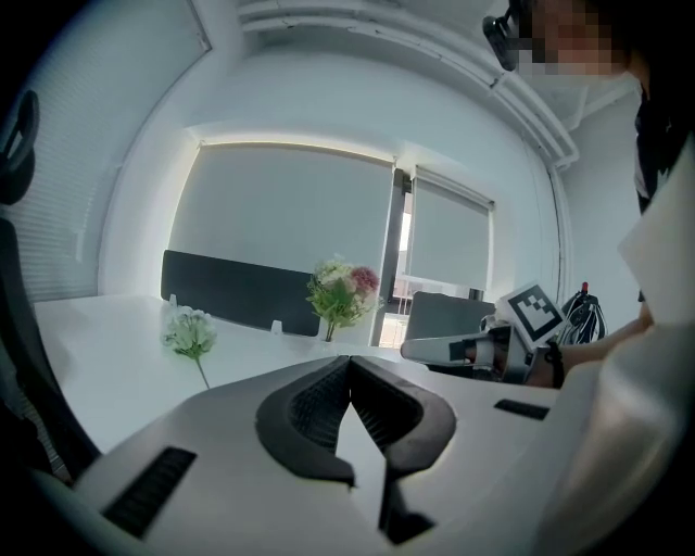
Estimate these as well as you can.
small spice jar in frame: false
